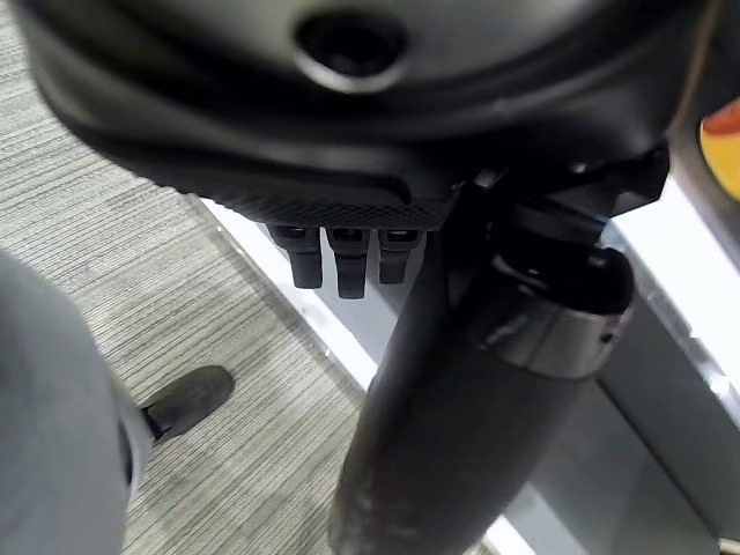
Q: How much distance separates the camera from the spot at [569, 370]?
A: 6.3 cm
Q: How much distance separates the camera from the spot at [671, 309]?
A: 19.9 cm
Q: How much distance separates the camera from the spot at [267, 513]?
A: 53.4 cm
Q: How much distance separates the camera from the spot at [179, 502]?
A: 49.6 cm
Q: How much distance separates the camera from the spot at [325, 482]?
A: 57.5 cm
